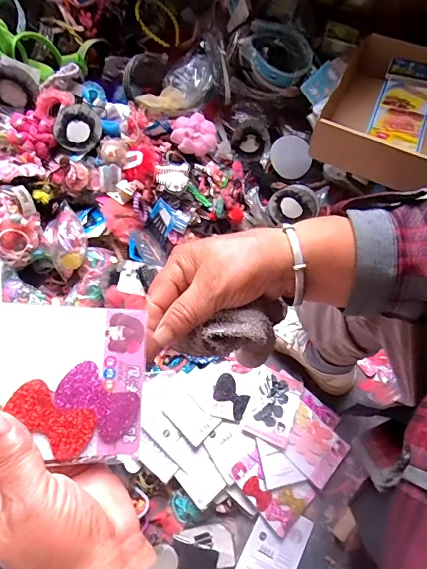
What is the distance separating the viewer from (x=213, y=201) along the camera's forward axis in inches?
33.62

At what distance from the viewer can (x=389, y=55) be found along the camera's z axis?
84.5 cm

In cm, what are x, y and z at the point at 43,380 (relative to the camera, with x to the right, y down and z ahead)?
(-10.6, 6.0, 24.3)

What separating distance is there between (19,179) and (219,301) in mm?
622

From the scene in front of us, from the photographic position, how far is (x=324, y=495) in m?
0.707

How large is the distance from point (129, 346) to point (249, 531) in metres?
0.578

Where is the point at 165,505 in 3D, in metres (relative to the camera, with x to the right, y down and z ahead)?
(-0.085, 0.390, 0.689)

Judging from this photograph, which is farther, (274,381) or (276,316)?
(274,381)

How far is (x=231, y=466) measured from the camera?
2.221 ft

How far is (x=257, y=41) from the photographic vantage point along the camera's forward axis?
2.879 feet

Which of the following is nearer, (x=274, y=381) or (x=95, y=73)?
(x=274, y=381)

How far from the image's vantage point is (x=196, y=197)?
2.822 ft

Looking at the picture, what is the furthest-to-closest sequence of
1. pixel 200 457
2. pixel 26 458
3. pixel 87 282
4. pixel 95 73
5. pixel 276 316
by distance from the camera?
pixel 95 73 → pixel 87 282 → pixel 200 457 → pixel 276 316 → pixel 26 458

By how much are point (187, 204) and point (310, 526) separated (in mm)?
665

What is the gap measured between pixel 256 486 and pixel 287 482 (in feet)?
0.183

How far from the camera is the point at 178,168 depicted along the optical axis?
83.0 cm

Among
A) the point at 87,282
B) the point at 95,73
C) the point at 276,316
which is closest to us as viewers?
the point at 276,316

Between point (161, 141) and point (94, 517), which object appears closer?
point (94, 517)

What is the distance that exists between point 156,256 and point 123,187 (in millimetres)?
153

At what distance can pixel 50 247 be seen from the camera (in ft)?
2.454

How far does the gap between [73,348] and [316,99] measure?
0.822 metres

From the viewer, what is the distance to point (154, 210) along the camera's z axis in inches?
32.51

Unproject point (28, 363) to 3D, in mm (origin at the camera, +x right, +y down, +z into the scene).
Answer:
(-114, 49, 242)
